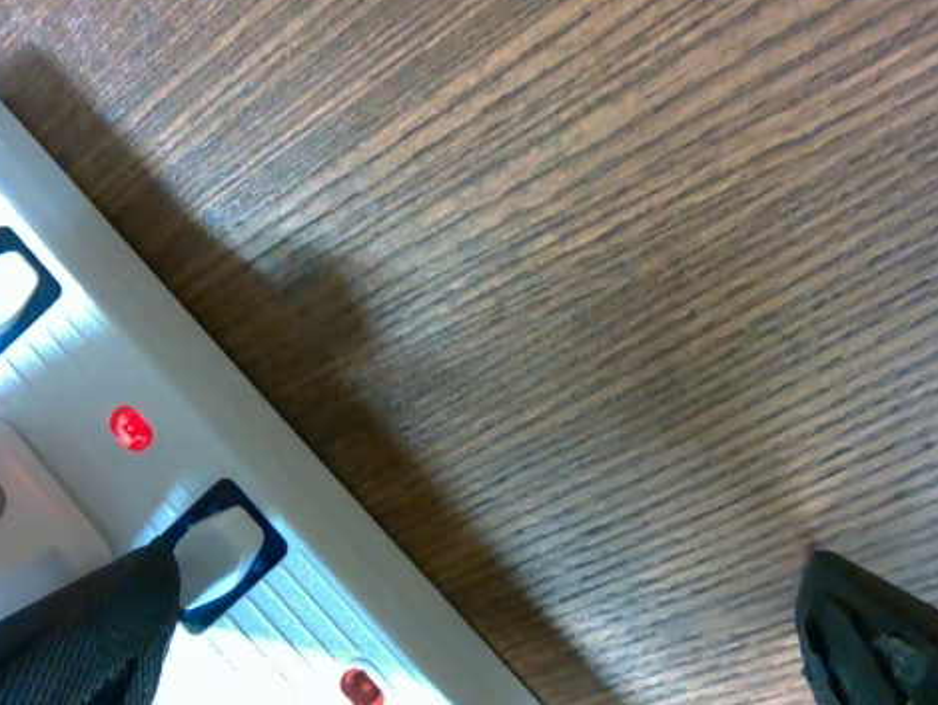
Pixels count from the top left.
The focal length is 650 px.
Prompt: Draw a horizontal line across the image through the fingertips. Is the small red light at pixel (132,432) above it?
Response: yes

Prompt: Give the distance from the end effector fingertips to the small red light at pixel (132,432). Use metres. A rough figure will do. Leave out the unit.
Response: 0.06

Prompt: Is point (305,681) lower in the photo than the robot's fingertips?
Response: yes

